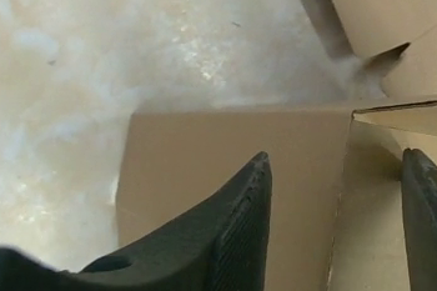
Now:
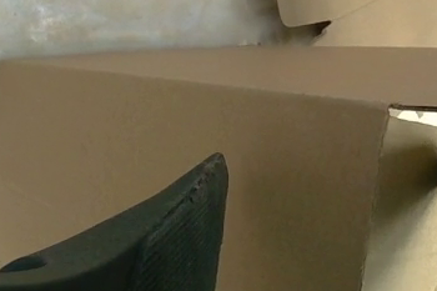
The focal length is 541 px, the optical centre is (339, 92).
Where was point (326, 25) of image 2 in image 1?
[405, 48]
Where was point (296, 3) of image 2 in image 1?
[368, 32]
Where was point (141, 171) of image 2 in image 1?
hidden
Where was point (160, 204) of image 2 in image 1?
on the gripper
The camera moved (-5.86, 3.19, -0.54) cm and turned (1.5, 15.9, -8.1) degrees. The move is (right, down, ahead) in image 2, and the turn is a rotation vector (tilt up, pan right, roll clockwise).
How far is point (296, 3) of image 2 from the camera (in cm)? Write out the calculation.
In image 1: (368, 32)
Lens distortion: small
With the camera's turn undone = (368, 32) rotated by (-1.5, -15.9, 8.1) degrees = (224, 39)
Disparity in x = 224 − 296 = -72 px
Pixels from centre = 224 − 339 = -115 px
Depth = (focal length × move right − pixels from centre × move ahead) / disparity = (541 × (-5.86) − (-115) × (-0.54)) / (-72) = (-3170.26 − 62.1) / (-72) = -3232.36 / (-72) = 44.9 cm
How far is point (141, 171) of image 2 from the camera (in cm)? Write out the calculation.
In image 1: hidden, so can't triangulate
Depth by eye ≈ 19.7 cm
